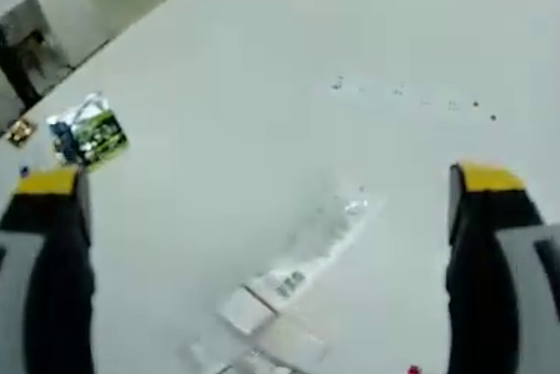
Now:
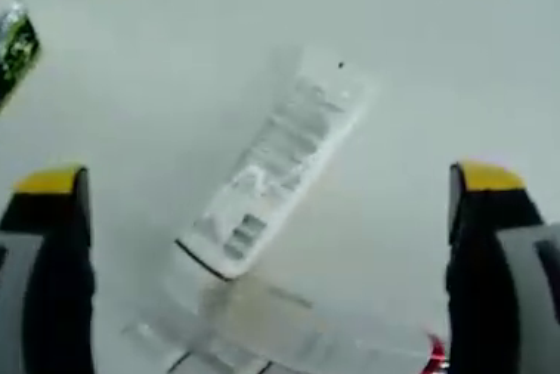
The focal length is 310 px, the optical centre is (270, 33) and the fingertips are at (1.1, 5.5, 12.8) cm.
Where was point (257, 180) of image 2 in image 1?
[301, 251]
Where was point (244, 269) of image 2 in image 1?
[287, 304]
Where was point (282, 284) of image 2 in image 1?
[311, 323]
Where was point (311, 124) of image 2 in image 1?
[338, 222]
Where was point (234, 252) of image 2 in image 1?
[283, 292]
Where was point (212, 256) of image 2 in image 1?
[266, 294]
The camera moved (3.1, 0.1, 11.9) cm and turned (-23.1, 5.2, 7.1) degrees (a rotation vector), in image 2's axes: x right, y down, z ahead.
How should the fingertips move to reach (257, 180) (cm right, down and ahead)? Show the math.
Same point in image 1: (301, 251)
Lens distortion: too large to triangulate
Depth by eye: about 17.9 cm
Right of the camera: about -0.8 cm
Down from the camera: about 9.2 cm
Offset = (right, down, depth) - fingertips = (-0.8, 9.2, 17.9) - (1.1, 5.5, 12.8) = (-1.9, 3.7, 5.1) cm
Is that point where the fingertips would close? no
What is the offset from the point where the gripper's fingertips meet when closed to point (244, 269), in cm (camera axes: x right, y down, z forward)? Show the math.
Same point in image 1: (287, 304)
Lens distortion: too large to triangulate
Depth by eye: about 13.6 cm
Right of the camera: about -1.4 cm
Down from the camera: about 13.2 cm
Offset = (right, down, depth) - fingertips = (-1.4, 13.2, 13.6) - (1.1, 5.5, 12.8) = (-2.5, 7.7, 0.8) cm
Is that point where the fingertips would close? no
